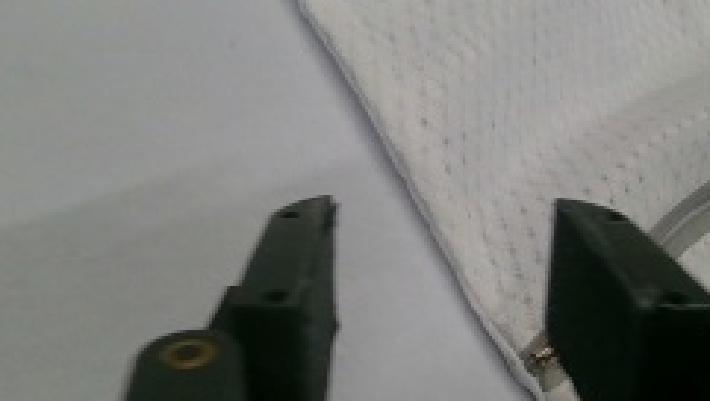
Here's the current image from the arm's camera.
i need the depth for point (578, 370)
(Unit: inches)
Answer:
3.7
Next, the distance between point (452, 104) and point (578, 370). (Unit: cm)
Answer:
10.2
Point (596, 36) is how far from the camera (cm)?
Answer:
21.4
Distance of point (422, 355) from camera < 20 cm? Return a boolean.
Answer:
True
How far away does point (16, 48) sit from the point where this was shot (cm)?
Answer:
15.1
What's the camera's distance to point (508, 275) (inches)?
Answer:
6.4
